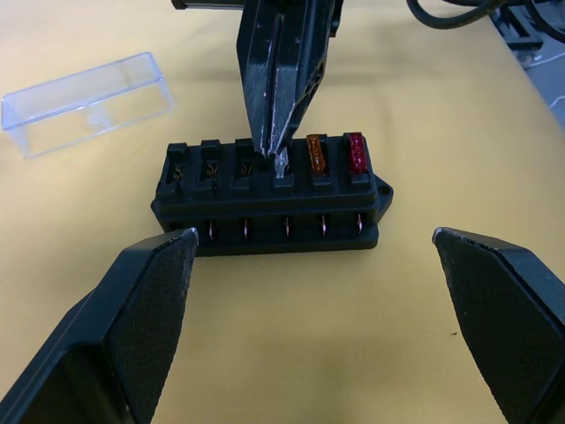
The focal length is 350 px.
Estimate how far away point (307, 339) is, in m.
0.122
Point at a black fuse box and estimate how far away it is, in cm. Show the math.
Location: (221, 189)
Edges: (153, 201), (392, 189)
Size in pixels = sqrt((392 - 153)^2 + (201 - 189)^2) = 239 px
Physical size: about 10.3 cm
Distance from the camera = focal length * physical size / size in pixels = 350 * 10.3 / 239 = 15.1 cm
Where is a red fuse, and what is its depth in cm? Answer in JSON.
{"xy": [357, 161], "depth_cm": 13.6}
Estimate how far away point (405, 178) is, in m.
0.166
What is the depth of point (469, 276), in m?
0.084
